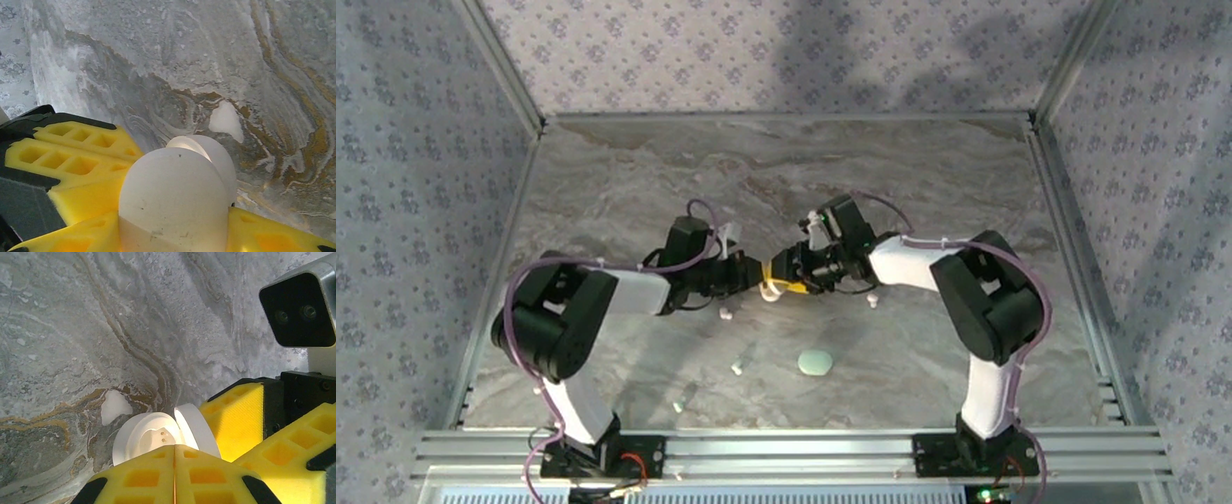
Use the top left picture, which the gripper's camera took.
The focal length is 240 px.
please estimate depth for the white case at pixel [173, 205]
Use cm. Reply in plain English. The camera is 7.7 cm from the white case at pixel [173, 205].
How far from the camera would you say point [141, 215] is, in cm? Reply in plain English. 7.9 cm.
Please estimate how far point [141, 215] lies from point [101, 81]. Use cm. Reply in plain English. Close to 17.1 cm.
Find how much deeper point [13, 73] is than point [101, 81] in this image. Use cm. Reply in plain English. 30.2 cm behind.
Checking: how far is point [75, 146] from my camera right now, in cm? Reply in plain English. It's 10.6 cm away.
What's the distance to point [220, 81] from the camera position, in cm? Reply in plain English. 11.3 cm or so.
What distance is point [249, 87] from the camera at, in cm? Reply in plain English. I'd estimate 10.0 cm.
What is the distance between the white case at pixel [173, 205] and point [220, 81], measured point to point, in cm? Reply in plain English. I'd say 6.4 cm.
